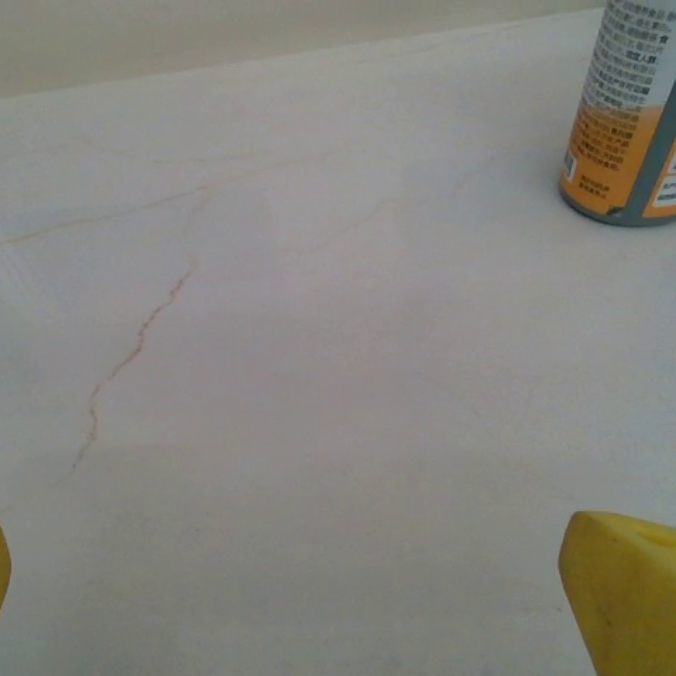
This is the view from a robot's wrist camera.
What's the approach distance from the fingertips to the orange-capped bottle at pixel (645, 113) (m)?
0.130 m
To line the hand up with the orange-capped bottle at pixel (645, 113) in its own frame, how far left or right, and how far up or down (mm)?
right by 123 mm, up by 60 mm
